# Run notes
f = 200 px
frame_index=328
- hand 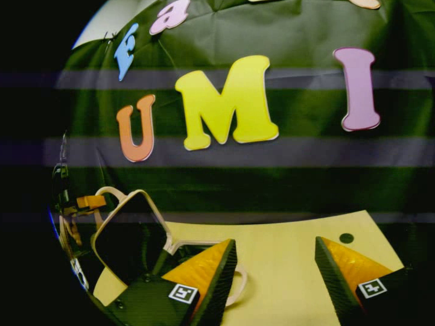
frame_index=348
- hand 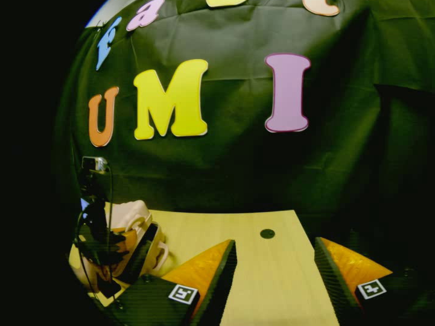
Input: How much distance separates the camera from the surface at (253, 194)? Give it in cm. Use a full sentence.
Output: From the look of it, the surface at (253, 194) is 82.8 cm from the camera.
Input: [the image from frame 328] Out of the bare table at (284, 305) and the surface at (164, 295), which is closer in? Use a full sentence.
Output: Of the bare table at (284, 305) and the surface at (164, 295), the camera is closer to the surface at (164, 295).
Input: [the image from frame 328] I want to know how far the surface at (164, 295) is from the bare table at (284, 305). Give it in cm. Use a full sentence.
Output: The estimated distance from the bare table at (284, 305) to the surface at (164, 295) is 48.3 cm.
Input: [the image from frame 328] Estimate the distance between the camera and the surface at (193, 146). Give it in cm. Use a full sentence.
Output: Looking through the camera, the surface at (193, 146) is about 79.7 cm away.
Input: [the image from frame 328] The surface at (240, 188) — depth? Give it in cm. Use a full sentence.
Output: Relative to the camera, the surface at (240, 188) sits at a depth of 79.0 cm.
